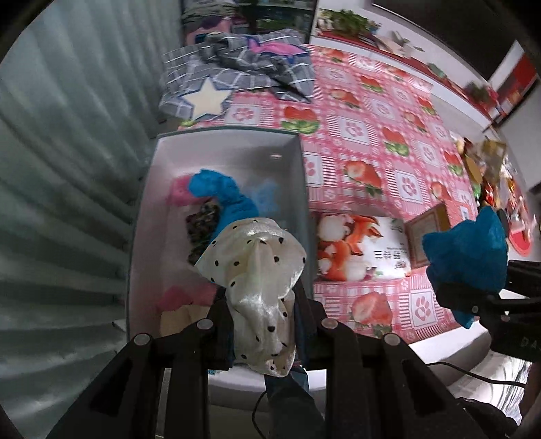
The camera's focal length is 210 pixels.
Q: What is the true 3D distance from the point at (100, 272) to the point at (214, 192)? Round it.
A: 71 cm
Q: the depth at the point at (331, 99)? Round it.
A: 46 cm
Q: Checking: how far is the point at (248, 341) from my camera right now? Round it.
A: 8 cm
Q: Say how far the point at (107, 208) is from the point at (169, 236). Round it.
A: 58 cm
Q: Compared with the point at (124, 194), is the point at (214, 192) closer to the camera? Return a boolean.
A: True
